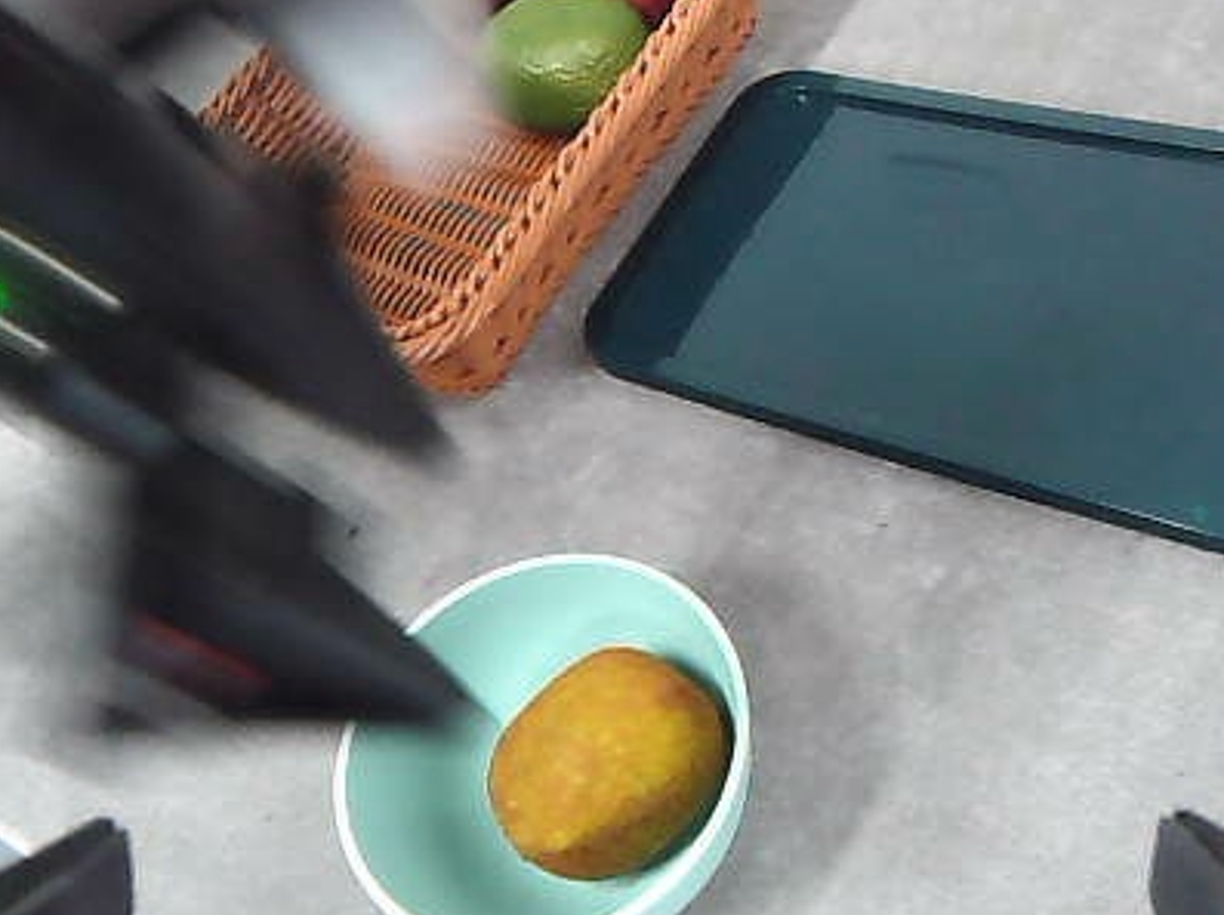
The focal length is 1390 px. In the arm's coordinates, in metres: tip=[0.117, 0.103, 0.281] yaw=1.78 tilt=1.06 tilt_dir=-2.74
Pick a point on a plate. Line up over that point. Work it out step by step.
Plate: at (1025, 303)
Where the gripper would land: below the image
Offset right in the image ≈ 0.055 m
Offset up in the image ≈ 0.304 m
Image right, in the arm's axes = (cos(yaw), sin(yaw)) = (cos(1.78), sin(1.78)) = (-0.208, 0.978)
Image up, in the arm's axes = (-sin(yaw), cos(yaw)) = (-0.978, -0.208)
Move = offset right · image right + offset up · image up = 0.055 · (-0.208, 0.978) + 0.304 · (-0.978, -0.208) = (-0.309, -0.009) m
Goal = tip + move = (0.117, 0.103) + (-0.309, -0.009) = (-0.192, 0.094) m
Length of the move = √((-0.309)² + (-0.009)²) = 0.309 m
Already lined up (within 0.02 m)? 0.309 ≥ 0.02, so no
